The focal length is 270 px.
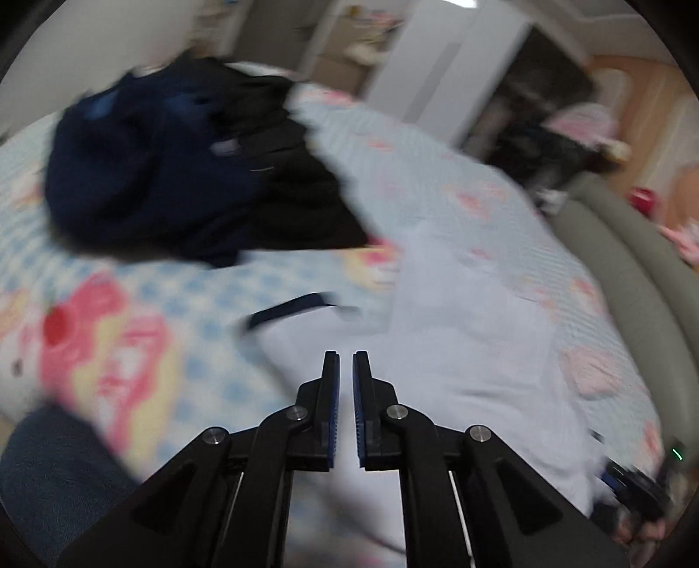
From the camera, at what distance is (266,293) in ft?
0.68

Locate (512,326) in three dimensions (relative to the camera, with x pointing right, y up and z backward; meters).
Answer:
(0.266, -0.060, -0.365)

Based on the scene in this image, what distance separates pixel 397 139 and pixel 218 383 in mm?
914

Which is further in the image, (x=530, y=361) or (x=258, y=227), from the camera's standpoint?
(x=530, y=361)

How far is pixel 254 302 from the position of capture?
191 millimetres

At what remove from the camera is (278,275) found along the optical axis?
231 mm

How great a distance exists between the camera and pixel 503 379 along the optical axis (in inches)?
10.83

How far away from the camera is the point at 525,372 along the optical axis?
30.9 cm

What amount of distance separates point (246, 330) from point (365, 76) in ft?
6.88

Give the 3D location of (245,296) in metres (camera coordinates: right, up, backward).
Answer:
(-0.073, -0.006, -0.191)

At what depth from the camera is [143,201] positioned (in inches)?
6.18

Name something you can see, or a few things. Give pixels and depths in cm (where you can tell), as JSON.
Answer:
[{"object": "bed", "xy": [131, 332], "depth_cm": 12.4}, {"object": "navy collar", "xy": [292, 309]}]

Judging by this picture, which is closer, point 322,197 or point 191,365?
point 191,365

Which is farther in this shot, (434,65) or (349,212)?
(434,65)

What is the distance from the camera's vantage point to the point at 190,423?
0.12m

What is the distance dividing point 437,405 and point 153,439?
0.21m

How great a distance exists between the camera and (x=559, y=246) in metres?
0.78

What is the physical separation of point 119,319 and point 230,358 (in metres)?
0.08
